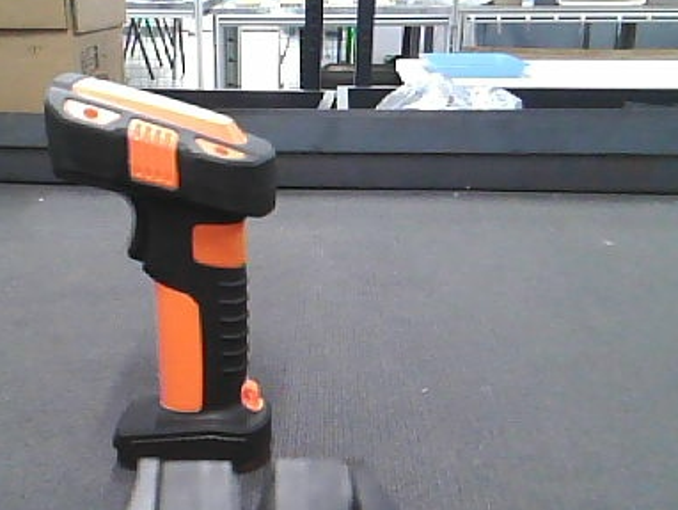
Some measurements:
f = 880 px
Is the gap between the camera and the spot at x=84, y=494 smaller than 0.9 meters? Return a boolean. true
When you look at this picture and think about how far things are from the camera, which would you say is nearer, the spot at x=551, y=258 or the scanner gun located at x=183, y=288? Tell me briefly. I'd say the scanner gun located at x=183, y=288.
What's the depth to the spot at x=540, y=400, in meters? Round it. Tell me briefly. Roughly 0.51 meters from the viewpoint.
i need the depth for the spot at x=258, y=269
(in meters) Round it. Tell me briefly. Maybe 0.71 meters.
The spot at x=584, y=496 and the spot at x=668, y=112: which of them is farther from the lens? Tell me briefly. The spot at x=668, y=112, it's more distant.
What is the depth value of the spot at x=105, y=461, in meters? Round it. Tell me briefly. Close to 0.43 meters.
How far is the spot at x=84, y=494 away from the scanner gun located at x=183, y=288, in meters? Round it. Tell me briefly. The distance is about 0.11 meters.
